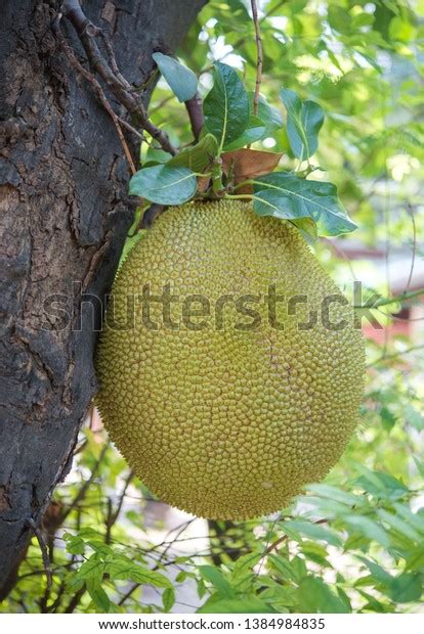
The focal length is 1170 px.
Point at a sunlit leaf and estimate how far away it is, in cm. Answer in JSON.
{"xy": [177, 77], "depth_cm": 138.6}
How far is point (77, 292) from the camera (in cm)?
133.5
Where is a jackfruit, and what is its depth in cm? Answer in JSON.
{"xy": [228, 363], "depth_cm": 133.6}
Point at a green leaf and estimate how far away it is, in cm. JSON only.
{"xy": [301, 201], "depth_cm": 138.5}
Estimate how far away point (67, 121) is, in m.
1.32
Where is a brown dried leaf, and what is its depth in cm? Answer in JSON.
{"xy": [249, 163], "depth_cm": 144.6}
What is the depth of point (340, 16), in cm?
186.3
